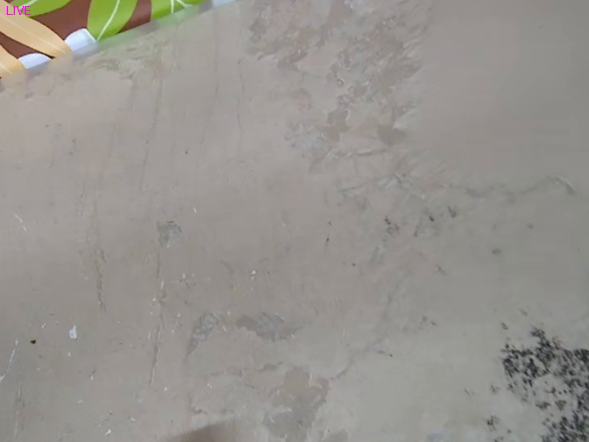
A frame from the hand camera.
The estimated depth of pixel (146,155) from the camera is 15.3 inches.
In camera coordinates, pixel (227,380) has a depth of 11.9 inches.
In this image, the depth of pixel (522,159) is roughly 13.6 inches.
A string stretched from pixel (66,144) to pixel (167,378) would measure 7.8 inches.
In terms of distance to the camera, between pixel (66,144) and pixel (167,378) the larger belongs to pixel (66,144).
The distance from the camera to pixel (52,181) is 15.4 inches.
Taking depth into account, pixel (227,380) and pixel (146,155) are 6.6 inches apart.
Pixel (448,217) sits 13.1 inches from the camera.
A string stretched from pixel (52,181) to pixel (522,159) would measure 12.4 inches.
